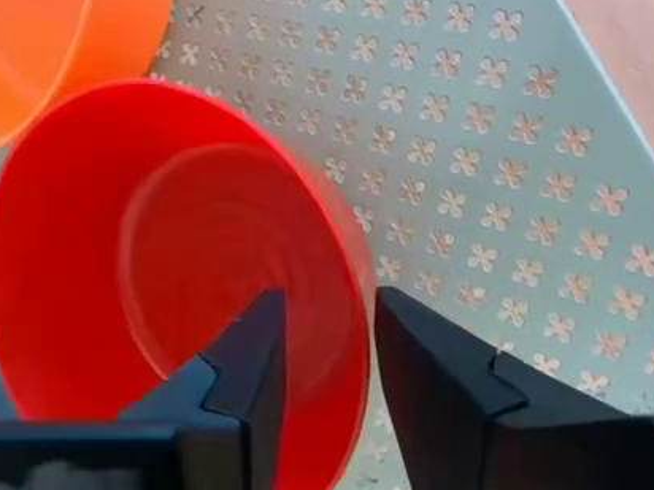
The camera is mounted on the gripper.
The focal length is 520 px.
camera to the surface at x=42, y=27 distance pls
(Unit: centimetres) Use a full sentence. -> Seen from the camera, the surface at x=42, y=27 lies at a depth of 17.9 centimetres.
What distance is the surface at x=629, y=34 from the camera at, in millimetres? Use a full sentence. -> Relative to the camera, the surface at x=629, y=34 sits at a depth of 230 millimetres.
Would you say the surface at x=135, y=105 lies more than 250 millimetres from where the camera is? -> no
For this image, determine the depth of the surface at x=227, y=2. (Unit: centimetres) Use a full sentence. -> From the lens, the surface at x=227, y=2 is about 15.0 centimetres away.
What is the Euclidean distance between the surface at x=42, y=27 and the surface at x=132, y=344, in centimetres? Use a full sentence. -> Between the surface at x=42, y=27 and the surface at x=132, y=344, the distance is 12.0 centimetres.
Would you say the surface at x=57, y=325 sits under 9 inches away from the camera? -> yes
